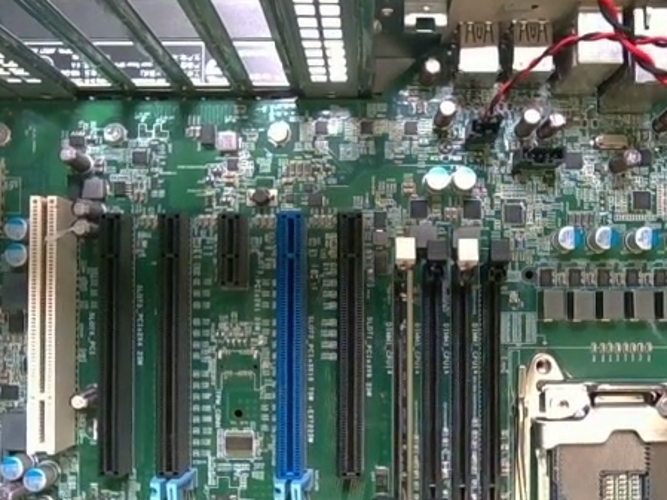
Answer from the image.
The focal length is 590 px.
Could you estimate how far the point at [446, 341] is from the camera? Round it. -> 20 cm
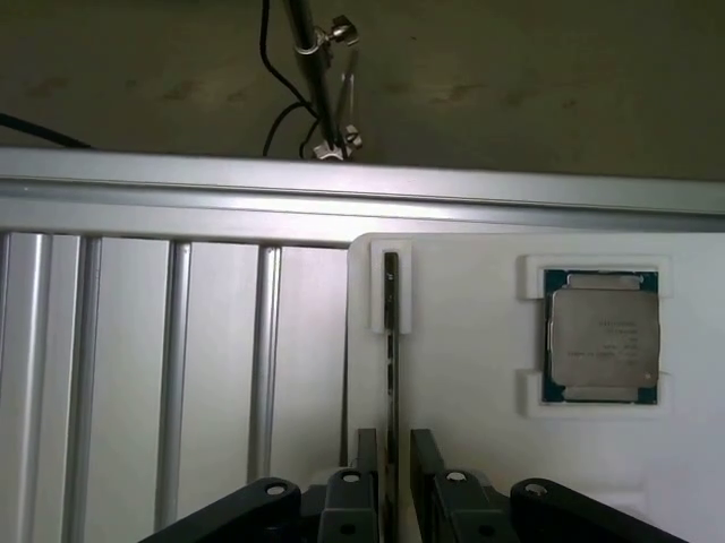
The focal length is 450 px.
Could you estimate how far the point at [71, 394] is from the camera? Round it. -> 19 cm
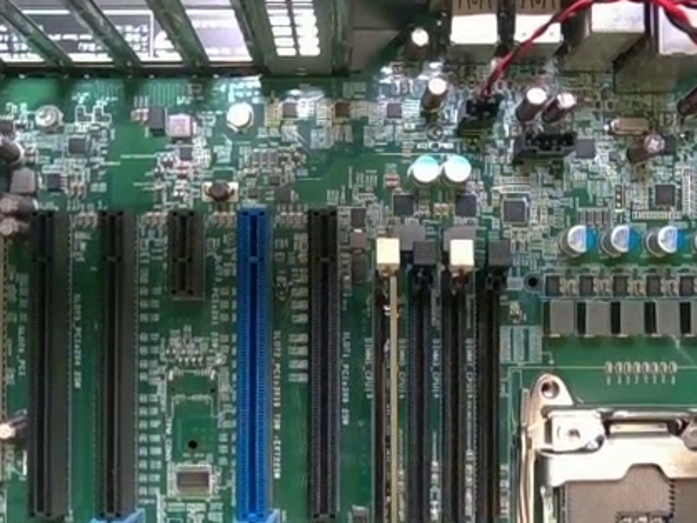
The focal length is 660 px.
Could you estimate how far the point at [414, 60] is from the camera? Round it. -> 21 cm
